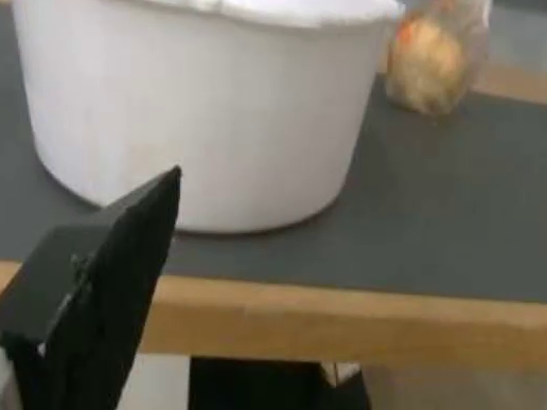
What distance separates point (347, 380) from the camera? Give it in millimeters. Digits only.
1325
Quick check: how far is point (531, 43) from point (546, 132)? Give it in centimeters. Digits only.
305.2
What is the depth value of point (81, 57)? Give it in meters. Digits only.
0.246
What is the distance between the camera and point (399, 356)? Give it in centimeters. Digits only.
27.2
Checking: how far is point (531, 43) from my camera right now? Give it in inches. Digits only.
125.2
